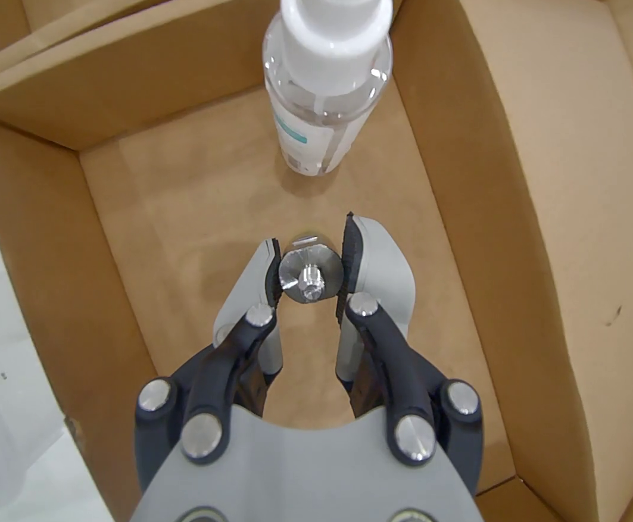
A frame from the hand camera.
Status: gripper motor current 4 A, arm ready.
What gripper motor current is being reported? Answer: The reported gripper motor current is 4 A.
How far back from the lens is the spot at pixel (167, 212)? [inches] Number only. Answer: 6.8
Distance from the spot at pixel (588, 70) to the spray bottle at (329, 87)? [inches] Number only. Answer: 7.4
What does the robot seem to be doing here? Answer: It seems to be picking up or placing a shiny metallic object in a cardboard box.
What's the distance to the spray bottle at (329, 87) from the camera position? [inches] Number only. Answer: 2.9
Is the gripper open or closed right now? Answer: It is partly closed, with its fingers on either side of a round metallic object.
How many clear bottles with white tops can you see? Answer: Just one.
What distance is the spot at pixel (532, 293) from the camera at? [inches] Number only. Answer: 5.2
